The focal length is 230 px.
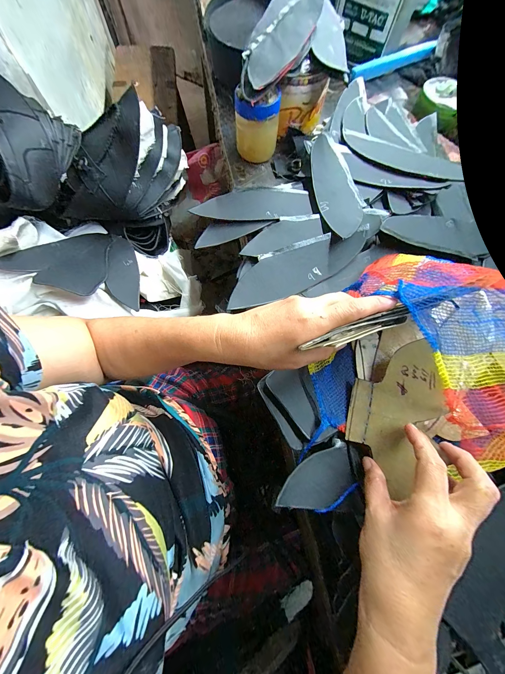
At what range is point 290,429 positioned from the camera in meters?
0.27

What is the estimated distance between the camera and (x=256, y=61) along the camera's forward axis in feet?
1.17

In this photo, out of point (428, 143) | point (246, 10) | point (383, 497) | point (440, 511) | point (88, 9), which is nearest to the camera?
point (440, 511)

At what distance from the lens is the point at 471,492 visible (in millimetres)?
181

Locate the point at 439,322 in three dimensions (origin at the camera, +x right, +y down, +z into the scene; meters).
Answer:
(0.182, -0.014, 0.228)

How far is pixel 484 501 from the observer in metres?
0.17

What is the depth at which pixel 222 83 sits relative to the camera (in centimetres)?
50.2

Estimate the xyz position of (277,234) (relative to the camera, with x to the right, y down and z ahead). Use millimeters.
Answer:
(38, -155, 353)

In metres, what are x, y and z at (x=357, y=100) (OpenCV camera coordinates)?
(0.189, -0.425, 0.419)

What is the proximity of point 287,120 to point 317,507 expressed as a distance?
0.60 m

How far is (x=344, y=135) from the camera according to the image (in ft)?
1.32

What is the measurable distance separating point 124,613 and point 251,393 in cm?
36.5

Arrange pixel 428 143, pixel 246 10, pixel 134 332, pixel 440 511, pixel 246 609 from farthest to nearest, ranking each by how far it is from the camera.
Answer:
pixel 246 609 → pixel 246 10 → pixel 428 143 → pixel 134 332 → pixel 440 511

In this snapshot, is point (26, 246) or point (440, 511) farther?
point (26, 246)

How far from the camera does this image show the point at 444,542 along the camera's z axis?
165 millimetres

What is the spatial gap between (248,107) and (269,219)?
179mm

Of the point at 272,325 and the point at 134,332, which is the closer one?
the point at 272,325

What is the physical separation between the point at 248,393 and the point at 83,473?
1.139ft

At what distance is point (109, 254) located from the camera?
497 millimetres

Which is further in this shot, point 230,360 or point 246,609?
point 246,609

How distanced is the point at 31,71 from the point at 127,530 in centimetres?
117.1

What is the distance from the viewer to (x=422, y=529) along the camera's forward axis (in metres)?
0.17

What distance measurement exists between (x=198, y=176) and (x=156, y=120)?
0.683ft
